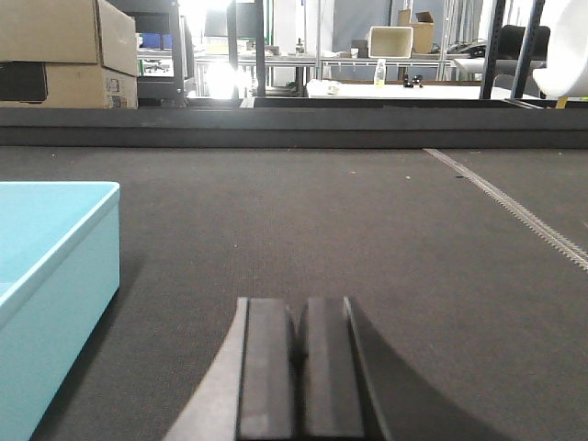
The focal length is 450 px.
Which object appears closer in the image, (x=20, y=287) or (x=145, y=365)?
(x=20, y=287)

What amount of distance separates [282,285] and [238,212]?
0.195 m

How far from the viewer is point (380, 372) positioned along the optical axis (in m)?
0.084

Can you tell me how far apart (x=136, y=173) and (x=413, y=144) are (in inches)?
22.25

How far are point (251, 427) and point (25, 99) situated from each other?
39.82 inches

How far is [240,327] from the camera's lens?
0.099 m

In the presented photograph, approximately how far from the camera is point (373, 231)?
0.567 metres

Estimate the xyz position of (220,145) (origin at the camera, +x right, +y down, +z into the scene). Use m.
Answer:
(-0.153, -0.127, 0.947)

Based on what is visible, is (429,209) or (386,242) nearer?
(386,242)

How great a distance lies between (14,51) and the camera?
0.864m

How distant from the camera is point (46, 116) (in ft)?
2.915

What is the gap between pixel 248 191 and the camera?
27.47 inches

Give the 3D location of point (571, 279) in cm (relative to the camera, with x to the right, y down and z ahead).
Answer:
(28.4, 7.5, 46.7)

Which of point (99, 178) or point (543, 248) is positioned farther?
point (99, 178)

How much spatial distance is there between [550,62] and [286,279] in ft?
5.282

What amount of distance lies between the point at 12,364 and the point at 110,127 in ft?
2.440

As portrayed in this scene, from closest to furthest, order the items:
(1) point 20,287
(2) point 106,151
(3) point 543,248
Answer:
(1) point 20,287
(3) point 543,248
(2) point 106,151

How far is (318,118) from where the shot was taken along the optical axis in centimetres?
93.6

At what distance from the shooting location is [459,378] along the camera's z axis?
0.331 metres

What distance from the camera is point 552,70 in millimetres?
1634

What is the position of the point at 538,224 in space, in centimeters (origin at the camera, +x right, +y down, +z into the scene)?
(32.0, 2.4, 59.9)

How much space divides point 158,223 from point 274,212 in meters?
0.151

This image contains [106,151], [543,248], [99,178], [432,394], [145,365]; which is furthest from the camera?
[106,151]
